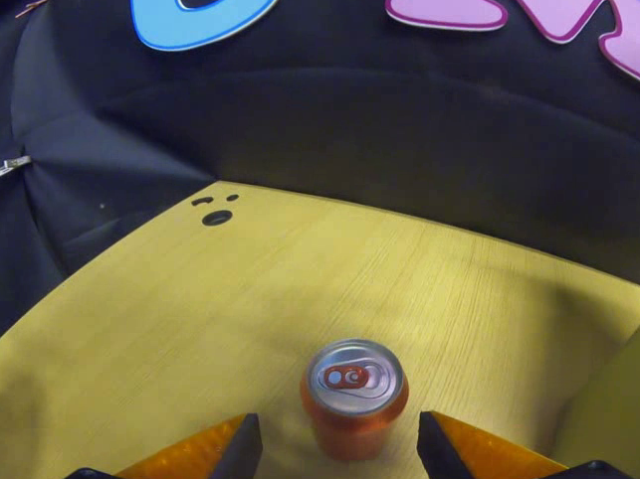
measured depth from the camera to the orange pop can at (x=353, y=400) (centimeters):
13.6
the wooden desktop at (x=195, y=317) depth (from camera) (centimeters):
34.2
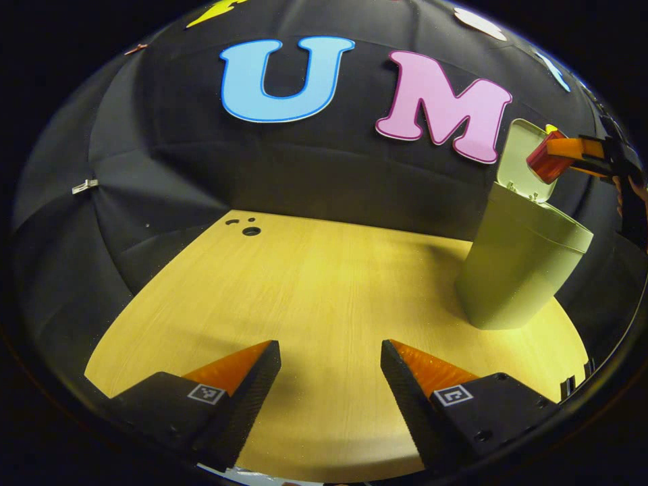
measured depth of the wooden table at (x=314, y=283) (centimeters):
44.0
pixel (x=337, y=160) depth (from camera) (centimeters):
52.6
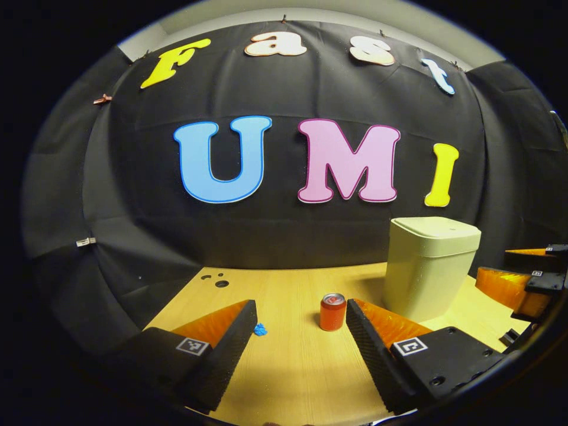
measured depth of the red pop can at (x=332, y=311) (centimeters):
37.6
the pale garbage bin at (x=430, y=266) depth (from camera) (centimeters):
28.7
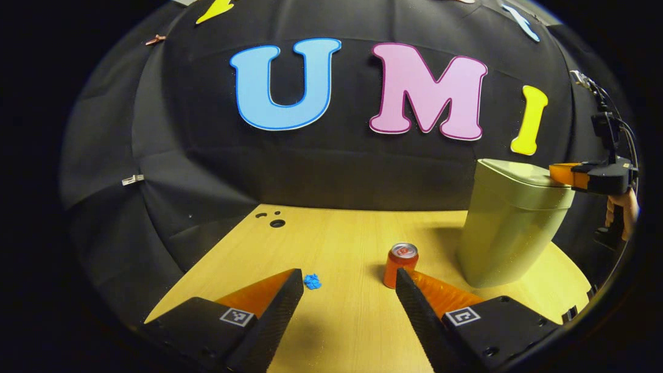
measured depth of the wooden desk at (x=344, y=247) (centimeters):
52.0
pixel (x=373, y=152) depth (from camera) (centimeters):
55.8
